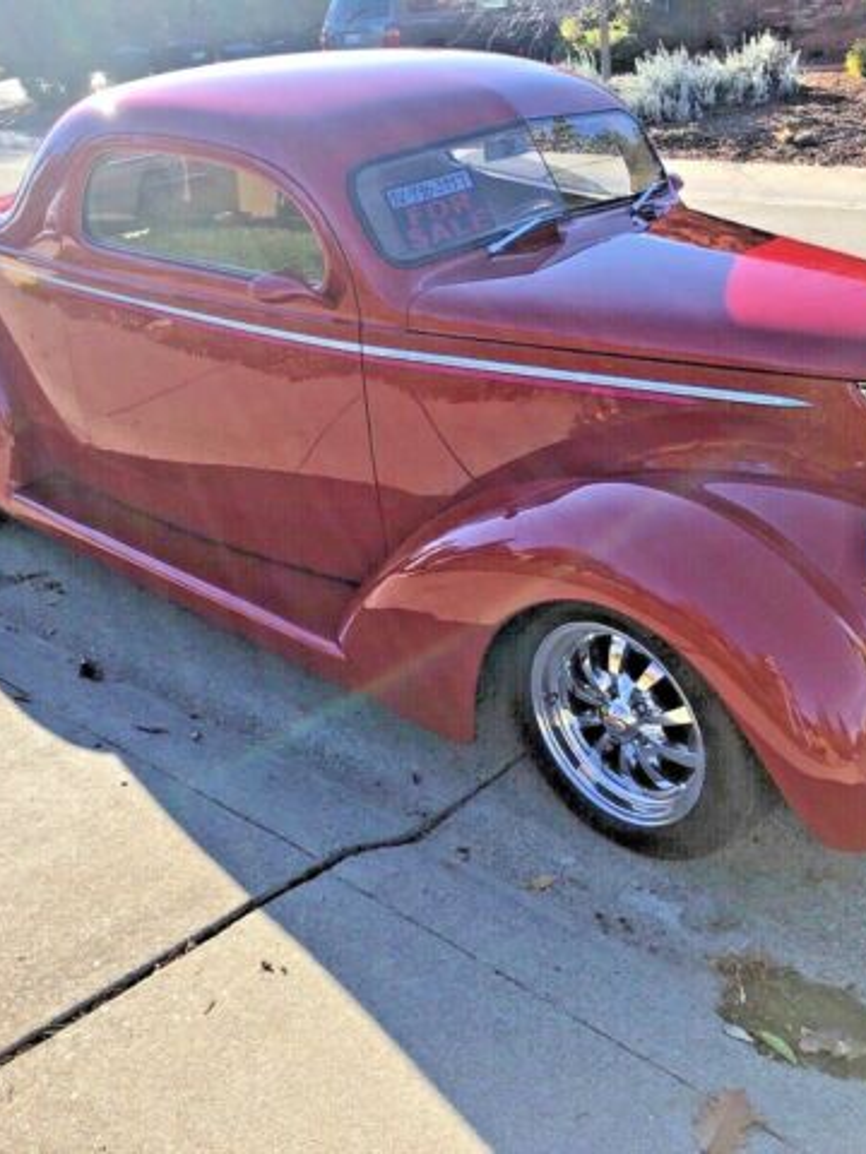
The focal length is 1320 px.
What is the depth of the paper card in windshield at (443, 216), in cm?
364.8
